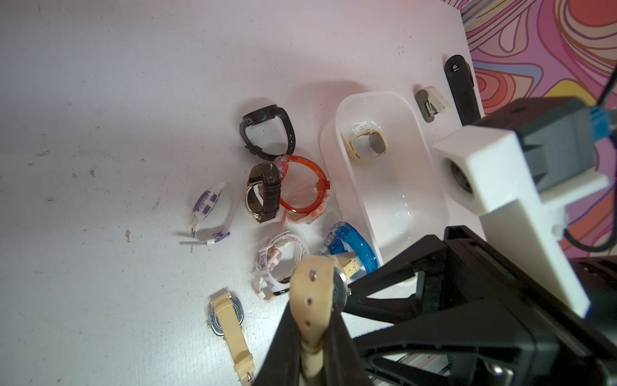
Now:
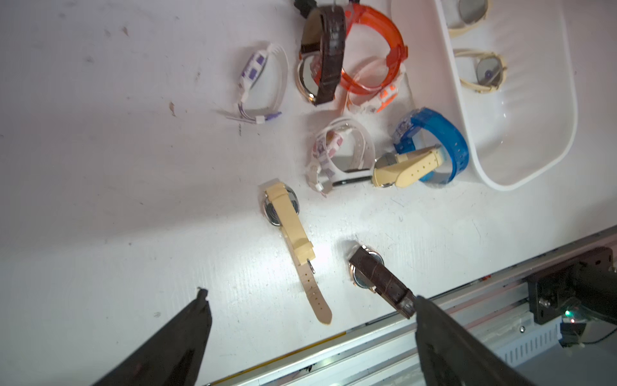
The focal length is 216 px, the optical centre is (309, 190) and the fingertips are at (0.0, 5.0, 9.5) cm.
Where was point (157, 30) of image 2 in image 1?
[123, 170]
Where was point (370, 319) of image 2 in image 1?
out of view
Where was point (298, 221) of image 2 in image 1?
[241, 332]
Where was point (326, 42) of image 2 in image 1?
[266, 188]
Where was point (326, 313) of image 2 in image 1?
out of view
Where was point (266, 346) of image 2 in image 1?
out of view
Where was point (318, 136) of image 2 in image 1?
[261, 252]
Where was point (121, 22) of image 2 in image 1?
[89, 166]
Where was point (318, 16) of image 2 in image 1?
[259, 170]
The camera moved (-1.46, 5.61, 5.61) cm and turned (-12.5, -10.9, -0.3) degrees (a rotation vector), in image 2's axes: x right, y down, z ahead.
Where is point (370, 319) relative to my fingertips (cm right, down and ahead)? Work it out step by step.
Match in image 1: out of view, so can't triangulate
Estimated depth ~ 24.7 cm
Right of the camera ~ 7.1 cm
Down from the camera ~ 13.9 cm
Offset = (right, down, depth) - fingertips = (7.1, 13.9, 24.7) - (0.0, 5.0, 9.5) = (7.1, 8.9, 15.2) cm
Between the fingers? no
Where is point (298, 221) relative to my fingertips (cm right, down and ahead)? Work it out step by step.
Match in image 1: (241, 332)
Lens distortion: small, but non-square pixels can throw off triangulation
Estimated depth ~ 18.8 cm
Right of the camera = (x - centre x) * depth / focal length = (298 - 309) * 18.8 / 216 = -1.0 cm
Down from the camera = (y - centre y) * depth / focal length = (221 - 190) * 18.8 / 216 = 2.7 cm
Offset = (right, down, depth) - fingertips = (-1.0, 2.7, 18.8) - (0.0, 5.0, 9.5) = (-1.0, -2.3, 9.3) cm
Between the fingers? no
